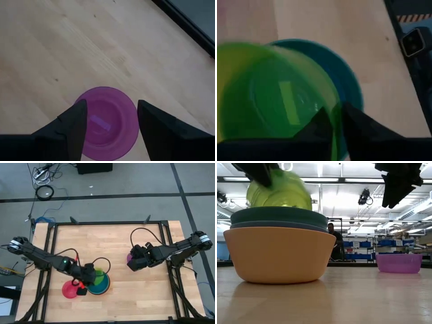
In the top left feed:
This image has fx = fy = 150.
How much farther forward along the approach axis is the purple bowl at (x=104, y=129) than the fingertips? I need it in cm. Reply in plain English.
12.2 cm.
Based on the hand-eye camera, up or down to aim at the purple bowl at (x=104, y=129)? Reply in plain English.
Down, in the image.
